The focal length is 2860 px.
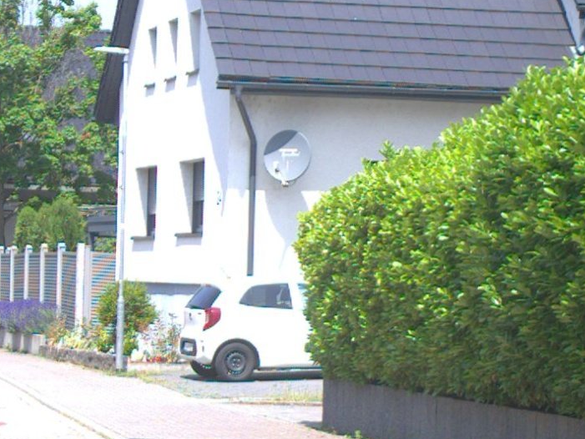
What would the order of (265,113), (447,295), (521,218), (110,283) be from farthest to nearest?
(110,283) → (265,113) → (447,295) → (521,218)

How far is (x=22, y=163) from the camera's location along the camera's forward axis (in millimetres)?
76915

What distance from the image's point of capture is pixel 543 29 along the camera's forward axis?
45470mm

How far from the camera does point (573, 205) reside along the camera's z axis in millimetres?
19737

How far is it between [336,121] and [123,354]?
206 inches

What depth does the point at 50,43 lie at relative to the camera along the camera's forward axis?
2995 inches

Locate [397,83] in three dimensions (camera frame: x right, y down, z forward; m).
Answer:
(1.59, -2.05, 43.71)

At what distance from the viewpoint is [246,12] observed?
44.3m

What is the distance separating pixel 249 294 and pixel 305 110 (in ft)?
14.1

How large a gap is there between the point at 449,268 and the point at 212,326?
1804 cm

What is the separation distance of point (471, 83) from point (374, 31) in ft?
5.88

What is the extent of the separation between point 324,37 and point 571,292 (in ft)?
79.4

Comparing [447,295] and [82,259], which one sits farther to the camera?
[82,259]

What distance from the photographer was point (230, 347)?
1607 inches

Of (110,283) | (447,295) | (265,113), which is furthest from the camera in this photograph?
(110,283)

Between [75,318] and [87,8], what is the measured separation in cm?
2512

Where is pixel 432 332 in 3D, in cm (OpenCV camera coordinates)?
(122, 98, 2506)

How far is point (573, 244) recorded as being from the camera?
791 inches

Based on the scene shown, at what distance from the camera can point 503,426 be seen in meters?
24.2

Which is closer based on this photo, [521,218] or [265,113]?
[521,218]

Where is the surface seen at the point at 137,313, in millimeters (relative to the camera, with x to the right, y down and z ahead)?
(-2594, 1564, 47858)

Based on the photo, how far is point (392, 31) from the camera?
44487 millimetres
